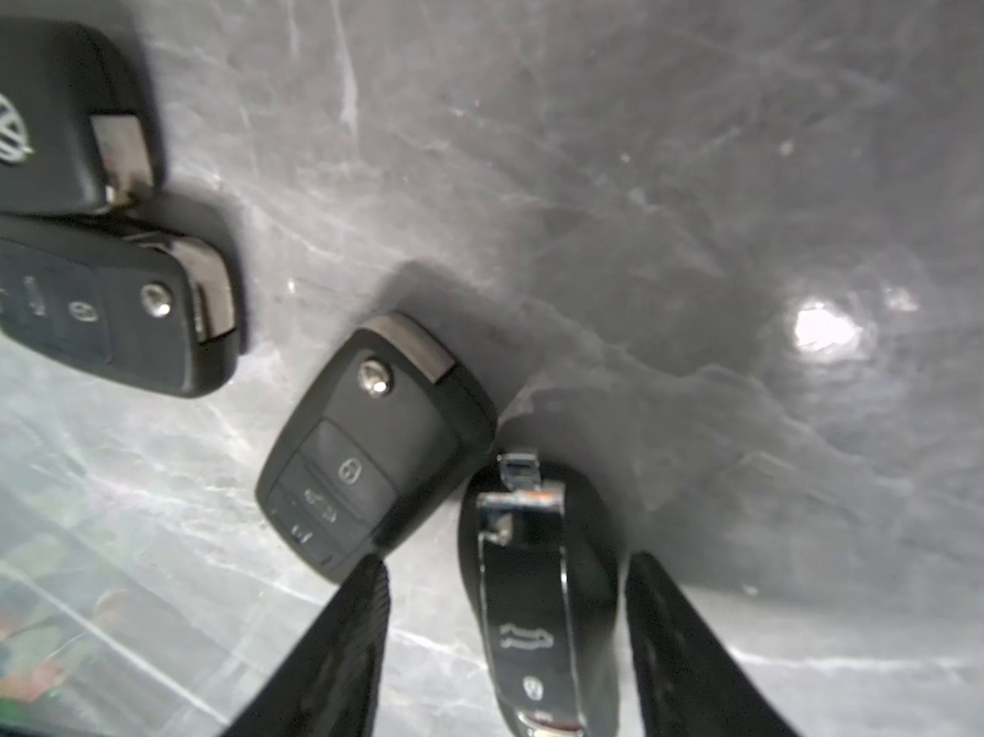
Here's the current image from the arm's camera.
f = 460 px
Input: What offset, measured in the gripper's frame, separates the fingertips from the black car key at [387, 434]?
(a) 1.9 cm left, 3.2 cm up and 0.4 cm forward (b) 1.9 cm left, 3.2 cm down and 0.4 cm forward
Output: (a) 1.9 cm left, 3.2 cm up and 0.4 cm forward
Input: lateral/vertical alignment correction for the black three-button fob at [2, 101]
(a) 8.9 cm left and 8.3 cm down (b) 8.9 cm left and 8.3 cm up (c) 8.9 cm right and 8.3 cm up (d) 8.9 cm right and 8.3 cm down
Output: (b) 8.9 cm left and 8.3 cm up
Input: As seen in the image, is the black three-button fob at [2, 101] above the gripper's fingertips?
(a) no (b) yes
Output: (b) yes
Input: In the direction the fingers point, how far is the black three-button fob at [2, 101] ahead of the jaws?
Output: 2.8 cm
